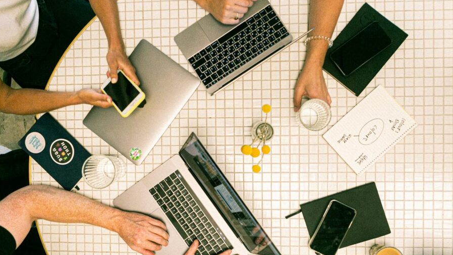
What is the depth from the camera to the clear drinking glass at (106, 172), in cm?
114.6
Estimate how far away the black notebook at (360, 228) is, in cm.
108.3
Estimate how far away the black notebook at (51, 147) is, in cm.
118.4
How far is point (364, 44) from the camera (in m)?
1.084
